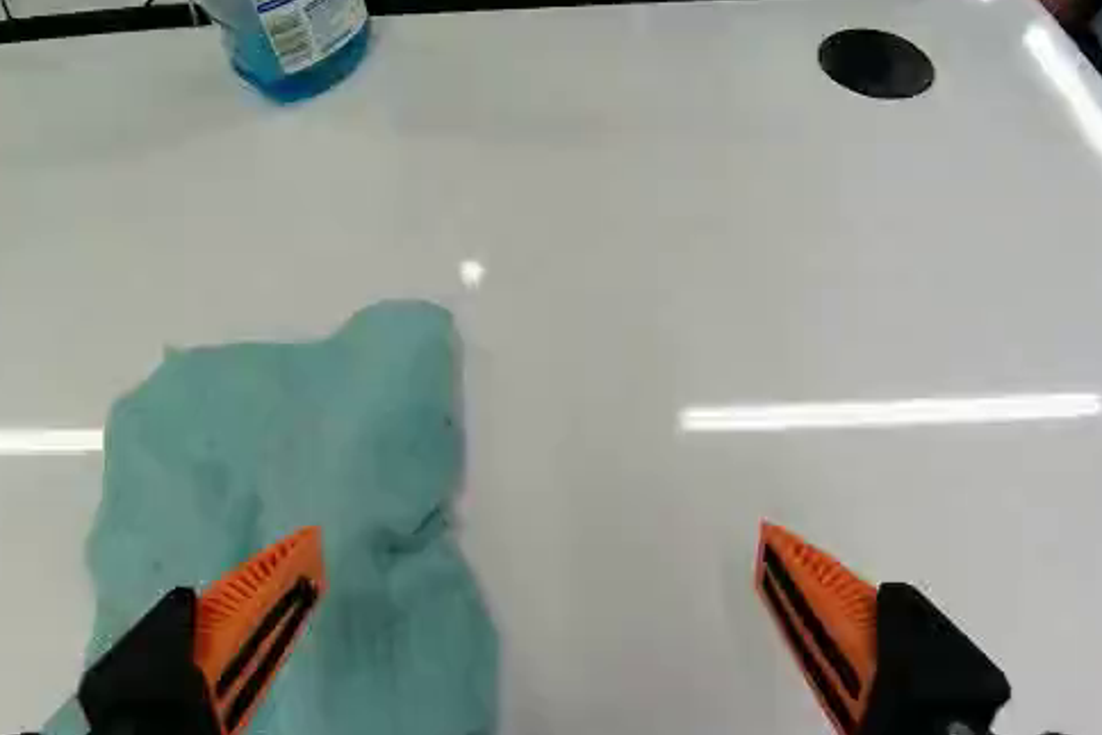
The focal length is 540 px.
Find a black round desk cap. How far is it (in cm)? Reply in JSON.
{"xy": [873, 62], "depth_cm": 42.8}
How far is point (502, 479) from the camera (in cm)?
28.3
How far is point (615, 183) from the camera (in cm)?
37.5
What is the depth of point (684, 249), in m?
0.348
